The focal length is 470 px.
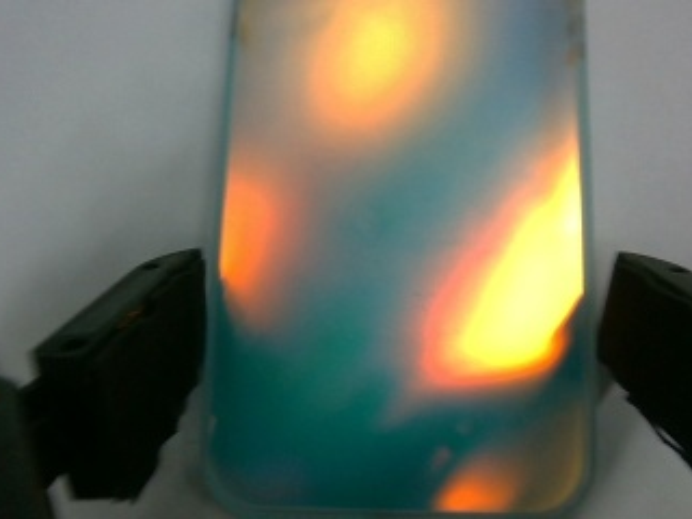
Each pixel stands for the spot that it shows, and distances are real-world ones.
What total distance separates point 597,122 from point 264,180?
75mm

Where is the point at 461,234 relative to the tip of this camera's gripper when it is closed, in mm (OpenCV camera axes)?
(7, -12, -30)

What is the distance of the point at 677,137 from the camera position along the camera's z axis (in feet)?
0.34

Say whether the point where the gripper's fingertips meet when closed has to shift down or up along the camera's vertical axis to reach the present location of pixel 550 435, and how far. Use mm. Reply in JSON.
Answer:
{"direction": "down", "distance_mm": 26}

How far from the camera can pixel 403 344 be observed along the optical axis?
0.08m

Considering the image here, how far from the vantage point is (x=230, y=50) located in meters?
0.11

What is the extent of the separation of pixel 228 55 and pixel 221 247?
50mm

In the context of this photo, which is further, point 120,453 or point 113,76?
point 113,76

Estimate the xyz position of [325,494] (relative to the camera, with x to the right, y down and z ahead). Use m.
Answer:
(-0.003, 0.040, 0.080)

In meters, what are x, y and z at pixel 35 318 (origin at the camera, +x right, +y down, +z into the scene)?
(-0.067, 0.013, 0.103)

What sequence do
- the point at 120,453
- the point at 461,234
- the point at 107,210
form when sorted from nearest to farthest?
1. the point at 120,453
2. the point at 461,234
3. the point at 107,210

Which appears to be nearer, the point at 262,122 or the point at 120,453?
the point at 120,453

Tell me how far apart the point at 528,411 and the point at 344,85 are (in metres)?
0.07

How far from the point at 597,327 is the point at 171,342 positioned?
0.07 meters

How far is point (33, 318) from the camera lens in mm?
103

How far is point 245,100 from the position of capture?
98 millimetres

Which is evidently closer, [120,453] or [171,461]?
[120,453]

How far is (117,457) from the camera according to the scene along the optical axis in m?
0.06

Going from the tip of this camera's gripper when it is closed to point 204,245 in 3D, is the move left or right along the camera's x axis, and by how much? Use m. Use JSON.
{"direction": "left", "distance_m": 0.040}

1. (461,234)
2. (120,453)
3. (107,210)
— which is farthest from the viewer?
(107,210)

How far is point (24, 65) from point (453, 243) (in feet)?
0.35

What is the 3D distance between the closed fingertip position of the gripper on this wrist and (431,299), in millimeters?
31

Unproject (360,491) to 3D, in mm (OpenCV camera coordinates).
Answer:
(2, 40, 80)

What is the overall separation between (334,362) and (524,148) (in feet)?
0.19

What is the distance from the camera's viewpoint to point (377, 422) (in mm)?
81

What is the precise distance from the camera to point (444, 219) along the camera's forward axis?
0.274 ft

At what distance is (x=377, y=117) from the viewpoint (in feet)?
0.31
